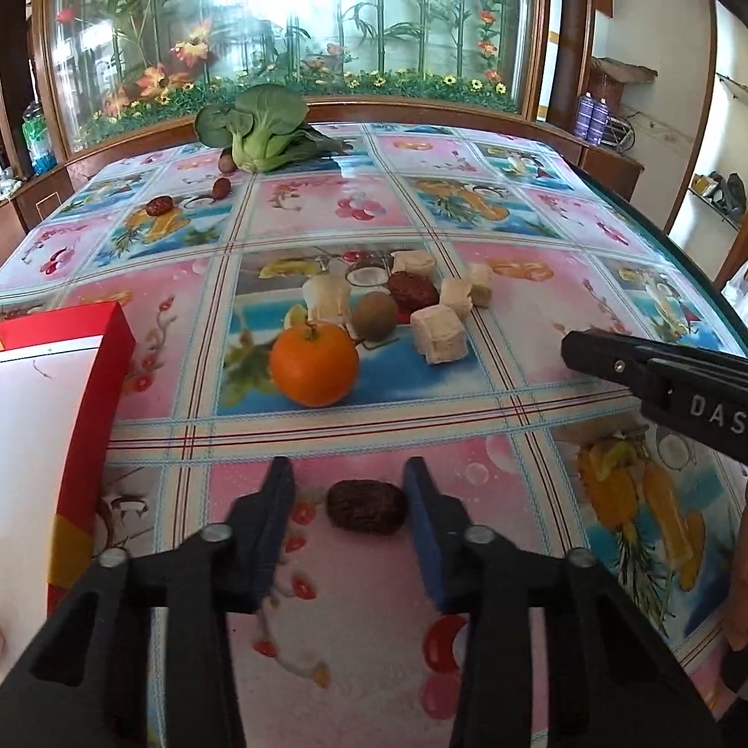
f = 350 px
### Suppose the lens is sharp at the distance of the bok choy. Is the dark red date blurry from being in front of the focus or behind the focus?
in front of the focus

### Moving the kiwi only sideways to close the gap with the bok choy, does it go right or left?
left

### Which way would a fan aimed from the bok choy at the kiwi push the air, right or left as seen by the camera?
right

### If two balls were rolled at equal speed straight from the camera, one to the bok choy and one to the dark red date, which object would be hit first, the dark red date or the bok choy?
the dark red date

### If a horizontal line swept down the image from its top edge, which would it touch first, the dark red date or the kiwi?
the kiwi

